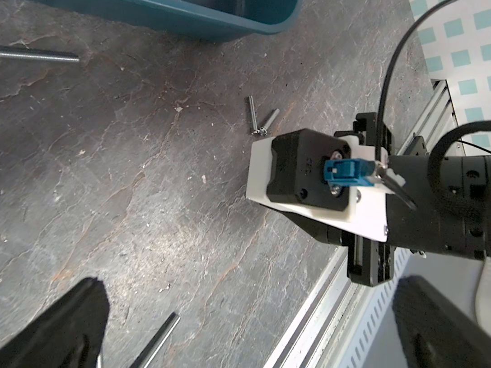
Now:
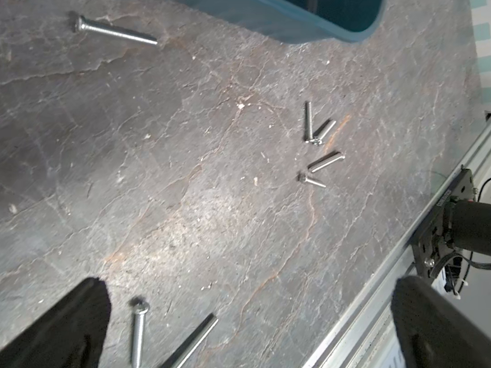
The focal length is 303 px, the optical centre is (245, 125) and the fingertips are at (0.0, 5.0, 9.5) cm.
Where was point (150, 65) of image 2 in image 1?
[75, 82]
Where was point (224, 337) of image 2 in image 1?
[189, 333]
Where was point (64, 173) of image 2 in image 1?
out of view
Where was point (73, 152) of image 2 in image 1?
[2, 179]
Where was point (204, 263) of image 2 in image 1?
[159, 266]
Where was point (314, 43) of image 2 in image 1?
[248, 38]
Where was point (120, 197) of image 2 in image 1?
[60, 216]
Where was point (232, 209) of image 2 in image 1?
[182, 209]
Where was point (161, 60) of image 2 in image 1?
[87, 75]
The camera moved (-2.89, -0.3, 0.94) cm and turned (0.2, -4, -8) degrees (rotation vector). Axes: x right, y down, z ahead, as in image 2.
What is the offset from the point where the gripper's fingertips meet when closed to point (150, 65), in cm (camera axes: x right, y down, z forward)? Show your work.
Match in image 1: (75, 82)
Lens distortion: small
With the camera's turn undone = (75, 82) rotated by (-0.2, 4, 8) degrees = (109, 64)
Disparity in x = 109 − 150 = -41 px
Pixels from centre = 109 − 245 = -136 px
Depth = (focal length × move right − pixels from centre × move ahead) ÷ disparity = (303 × (-2.89) − (-136) × 0.94) ÷ (-41) = (-875.67 − (-127.84)) ÷ (-41) = -747.83 ÷ (-41) = 18.2 cm
Right of the camera ≈ -5.7 cm
Down from the camera ≈ -3.3 cm
From the fingertips = (right, down, depth) − fingertips = (-5.7, -3.3, 18.2) − (0.0, 5.0, 9.5) = (-5.7, -8.3, 8.7) cm
Between the fingers? no
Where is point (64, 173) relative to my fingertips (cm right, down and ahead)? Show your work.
Match in image 1: out of view, so can't triangulate
Depth by eye ≈ 15.3 cm
Right of the camera = (x − centre x) × depth ÷ focal length = (64 − 245) × 15.3 ÷ 303 = -9.1 cm
Down from the camera = (y − centre y) × depth ÷ focal length = (173 − 125) × 15.3 ÷ 303 = 2.4 cm
From the fingertips = (right, down, depth) − fingertips = (-9.1, 2.4, 15.3) − (0.0, 5.0, 9.5) = (-9.1, -2.6, 5.8) cm
Between the fingers? no
